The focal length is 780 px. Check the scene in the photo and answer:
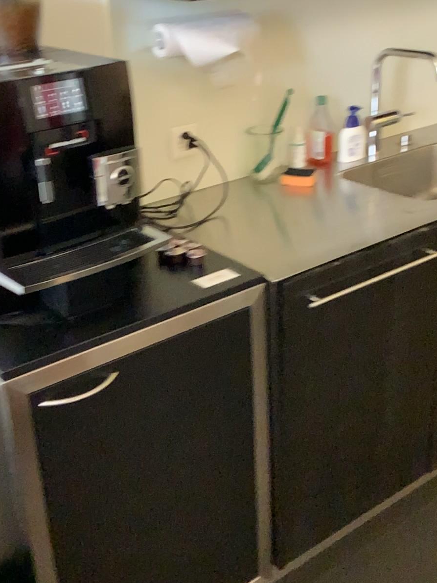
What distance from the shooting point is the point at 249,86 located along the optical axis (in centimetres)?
219

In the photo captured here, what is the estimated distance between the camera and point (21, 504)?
1470 millimetres

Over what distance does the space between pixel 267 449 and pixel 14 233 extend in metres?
0.78

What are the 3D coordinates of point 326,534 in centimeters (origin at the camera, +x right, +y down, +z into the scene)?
(29, 65, 213)

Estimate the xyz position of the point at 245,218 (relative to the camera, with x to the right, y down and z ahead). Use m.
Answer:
(0.07, -0.19, 1.99)

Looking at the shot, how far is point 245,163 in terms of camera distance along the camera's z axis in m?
2.27

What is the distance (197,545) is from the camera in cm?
178

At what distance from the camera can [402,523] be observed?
7.28ft

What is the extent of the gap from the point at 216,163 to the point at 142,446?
3.08 feet

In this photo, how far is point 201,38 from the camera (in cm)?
185

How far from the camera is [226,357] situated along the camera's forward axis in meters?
1.64

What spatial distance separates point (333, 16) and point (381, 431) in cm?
122

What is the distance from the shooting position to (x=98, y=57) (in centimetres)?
179

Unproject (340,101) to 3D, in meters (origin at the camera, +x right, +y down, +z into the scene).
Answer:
(0.39, -0.60, 2.42)

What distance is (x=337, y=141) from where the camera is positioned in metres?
2.39

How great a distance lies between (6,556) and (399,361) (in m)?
1.04

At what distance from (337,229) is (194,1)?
67cm
